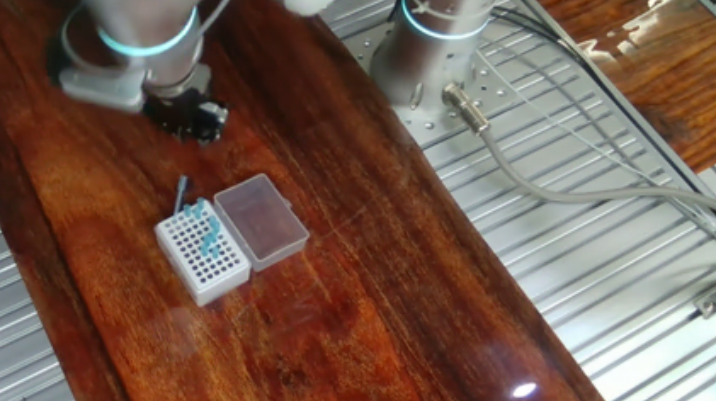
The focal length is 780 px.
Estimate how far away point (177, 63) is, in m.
0.798
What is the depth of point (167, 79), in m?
0.817
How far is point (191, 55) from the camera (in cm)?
80.6
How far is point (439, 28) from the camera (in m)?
1.069
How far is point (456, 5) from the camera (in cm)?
102.7
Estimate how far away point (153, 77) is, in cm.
81.1
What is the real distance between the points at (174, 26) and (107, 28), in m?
0.062
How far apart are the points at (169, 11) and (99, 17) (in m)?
0.065
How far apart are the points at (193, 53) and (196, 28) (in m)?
0.029
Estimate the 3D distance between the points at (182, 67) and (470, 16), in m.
0.448
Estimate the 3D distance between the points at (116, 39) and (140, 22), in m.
0.048
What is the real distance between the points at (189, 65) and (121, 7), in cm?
14.4
